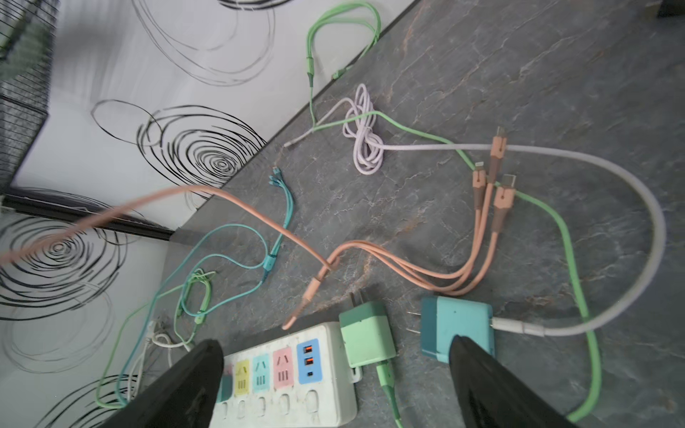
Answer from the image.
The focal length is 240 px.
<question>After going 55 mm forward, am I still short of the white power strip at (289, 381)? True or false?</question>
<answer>True.</answer>
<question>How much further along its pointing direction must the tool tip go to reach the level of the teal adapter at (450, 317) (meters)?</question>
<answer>Looks like 0.057 m.</answer>
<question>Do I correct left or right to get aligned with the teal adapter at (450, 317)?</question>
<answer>Should be right.</answer>
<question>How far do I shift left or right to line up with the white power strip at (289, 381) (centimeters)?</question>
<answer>Approximately 4.6 cm left.</answer>
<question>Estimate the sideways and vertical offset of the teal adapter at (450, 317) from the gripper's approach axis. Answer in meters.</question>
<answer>It's 0.084 m right and 0.051 m down in the gripper's frame.</answer>
